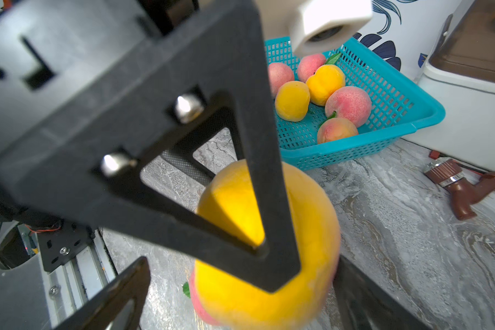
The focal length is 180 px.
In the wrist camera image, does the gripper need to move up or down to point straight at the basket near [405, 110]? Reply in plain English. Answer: Shift up, then it points at the basket.
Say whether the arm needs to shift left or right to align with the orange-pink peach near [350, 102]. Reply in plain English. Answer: Right.
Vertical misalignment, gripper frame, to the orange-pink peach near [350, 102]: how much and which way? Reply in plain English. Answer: 1.1 inches up.
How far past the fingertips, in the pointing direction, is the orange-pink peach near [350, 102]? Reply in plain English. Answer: 11.2 inches more.
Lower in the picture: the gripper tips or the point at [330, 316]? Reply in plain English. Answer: In the picture, the point at [330, 316] appears lower than the gripper tips.
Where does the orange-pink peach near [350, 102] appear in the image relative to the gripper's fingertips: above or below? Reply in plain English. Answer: The orange-pink peach near [350, 102] appears above the gripper's fingertips in the image.
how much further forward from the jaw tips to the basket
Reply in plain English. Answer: The basket: 9.6 inches.
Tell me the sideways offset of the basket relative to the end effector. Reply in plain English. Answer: Something like 10.4 inches right.
